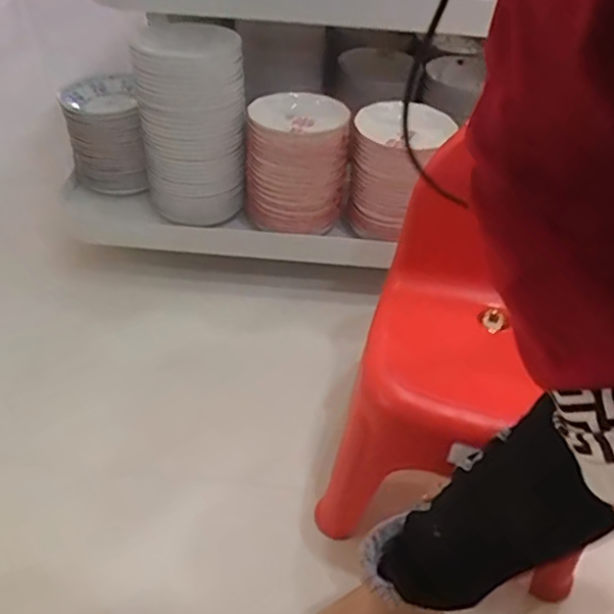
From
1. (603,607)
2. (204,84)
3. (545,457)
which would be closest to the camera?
(545,457)

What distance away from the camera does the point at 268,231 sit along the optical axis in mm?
1193

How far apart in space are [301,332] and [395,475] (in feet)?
1.679

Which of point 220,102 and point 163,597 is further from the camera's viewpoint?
point 220,102

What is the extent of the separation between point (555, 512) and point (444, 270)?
338mm

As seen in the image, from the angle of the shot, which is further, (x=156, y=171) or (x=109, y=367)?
(x=109, y=367)

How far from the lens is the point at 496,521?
67.9cm

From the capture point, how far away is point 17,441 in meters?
1.285

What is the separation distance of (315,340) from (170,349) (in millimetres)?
313

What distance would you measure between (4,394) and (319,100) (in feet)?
2.946

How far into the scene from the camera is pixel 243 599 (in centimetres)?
87.8

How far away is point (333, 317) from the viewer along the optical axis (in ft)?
4.066

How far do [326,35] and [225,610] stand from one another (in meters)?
1.182

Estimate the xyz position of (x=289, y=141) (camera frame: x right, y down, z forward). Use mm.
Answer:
(-30, -290, 1043)

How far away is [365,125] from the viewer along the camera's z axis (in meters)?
1.118

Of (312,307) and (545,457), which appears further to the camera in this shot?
(312,307)

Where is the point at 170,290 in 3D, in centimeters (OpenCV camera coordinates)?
(-29.1, -3.5, 126.3)

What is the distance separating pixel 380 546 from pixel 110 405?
745 mm

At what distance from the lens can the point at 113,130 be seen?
1220 mm

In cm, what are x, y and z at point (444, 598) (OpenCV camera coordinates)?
(15.6, 33.0, 67.2)

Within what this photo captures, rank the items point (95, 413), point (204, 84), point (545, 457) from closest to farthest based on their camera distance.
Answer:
point (545, 457) < point (204, 84) < point (95, 413)

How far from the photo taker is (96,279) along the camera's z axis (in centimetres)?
126.0

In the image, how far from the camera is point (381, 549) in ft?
2.371
